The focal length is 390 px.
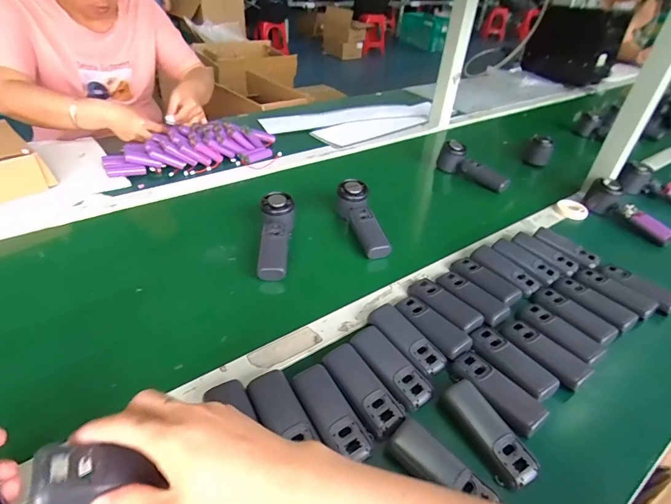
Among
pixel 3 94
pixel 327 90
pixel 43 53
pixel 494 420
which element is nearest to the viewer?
pixel 494 420

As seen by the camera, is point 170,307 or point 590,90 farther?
point 590,90

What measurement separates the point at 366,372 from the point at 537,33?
4.753ft

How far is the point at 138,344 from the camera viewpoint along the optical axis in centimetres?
89.5

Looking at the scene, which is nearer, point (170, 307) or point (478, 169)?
point (478, 169)

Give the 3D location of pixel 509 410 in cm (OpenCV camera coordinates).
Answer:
(18.2, 16.7, 40.9)

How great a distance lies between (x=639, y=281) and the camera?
0.57 meters

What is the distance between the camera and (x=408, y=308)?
1.678 ft

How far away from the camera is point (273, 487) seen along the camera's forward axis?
255 millimetres

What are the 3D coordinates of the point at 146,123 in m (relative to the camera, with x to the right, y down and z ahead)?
(-0.414, -0.282, 0.854)

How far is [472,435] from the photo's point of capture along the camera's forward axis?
38.8 centimetres

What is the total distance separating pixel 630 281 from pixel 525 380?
278 millimetres

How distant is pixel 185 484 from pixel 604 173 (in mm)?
906

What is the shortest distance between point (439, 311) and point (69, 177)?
698 mm

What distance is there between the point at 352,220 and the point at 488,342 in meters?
0.29

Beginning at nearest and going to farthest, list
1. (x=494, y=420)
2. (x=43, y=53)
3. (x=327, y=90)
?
(x=494, y=420), (x=43, y=53), (x=327, y=90)

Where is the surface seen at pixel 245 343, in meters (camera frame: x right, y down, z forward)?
(-0.213, 0.218, 0.923)

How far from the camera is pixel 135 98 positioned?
105.5 cm

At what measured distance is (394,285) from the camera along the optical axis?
1.846ft

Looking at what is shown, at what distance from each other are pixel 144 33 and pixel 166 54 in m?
0.07

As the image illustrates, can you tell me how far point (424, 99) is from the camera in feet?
4.17

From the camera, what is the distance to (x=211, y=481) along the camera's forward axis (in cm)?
25.4

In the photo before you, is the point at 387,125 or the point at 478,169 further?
the point at 387,125
